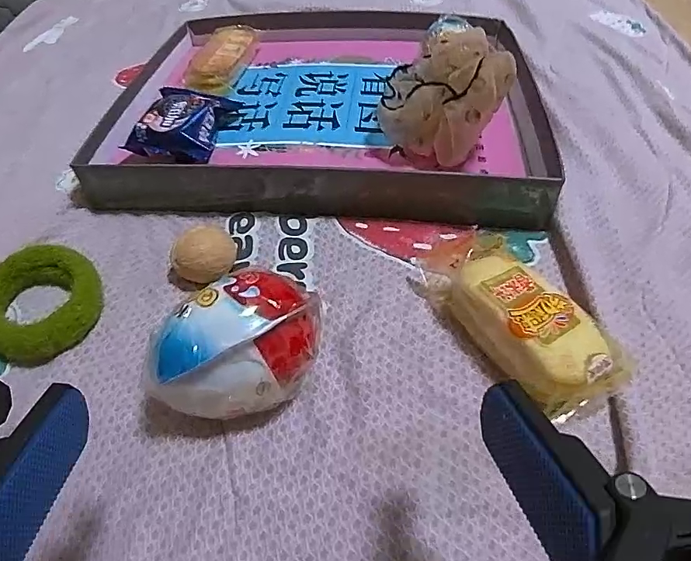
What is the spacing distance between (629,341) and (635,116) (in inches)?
8.91

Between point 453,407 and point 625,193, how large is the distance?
188 mm

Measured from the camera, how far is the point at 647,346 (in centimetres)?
19.2

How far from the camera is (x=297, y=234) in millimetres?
261

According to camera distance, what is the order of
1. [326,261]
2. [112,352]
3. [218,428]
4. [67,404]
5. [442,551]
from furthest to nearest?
[326,261]
[112,352]
[218,428]
[442,551]
[67,404]

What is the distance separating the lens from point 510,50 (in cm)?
34.7

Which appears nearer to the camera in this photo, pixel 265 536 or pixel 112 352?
pixel 265 536

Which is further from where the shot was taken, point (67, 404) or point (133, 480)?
point (133, 480)

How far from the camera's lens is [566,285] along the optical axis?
228 millimetres

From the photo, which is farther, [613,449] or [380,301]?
[380,301]

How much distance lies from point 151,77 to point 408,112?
0.228 m

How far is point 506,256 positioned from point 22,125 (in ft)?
1.355

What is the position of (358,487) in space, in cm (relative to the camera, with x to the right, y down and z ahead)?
(0.6, 7.5, 16.2)

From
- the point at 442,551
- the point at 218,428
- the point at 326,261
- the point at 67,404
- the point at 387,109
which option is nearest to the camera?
the point at 67,404

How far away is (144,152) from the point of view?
0.303 m

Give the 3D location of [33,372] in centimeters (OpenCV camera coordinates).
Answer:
(-15.2, 4.9, 19.6)

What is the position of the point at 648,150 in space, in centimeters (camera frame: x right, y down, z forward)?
(22.6, -8.9, 29.0)

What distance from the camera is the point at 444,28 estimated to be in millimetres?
307

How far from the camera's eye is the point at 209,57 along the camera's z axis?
1.136ft

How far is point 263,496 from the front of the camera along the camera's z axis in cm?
16.1

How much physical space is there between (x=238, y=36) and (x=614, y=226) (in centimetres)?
33.1

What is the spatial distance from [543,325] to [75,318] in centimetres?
20.9

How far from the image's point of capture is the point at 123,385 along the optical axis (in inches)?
7.65
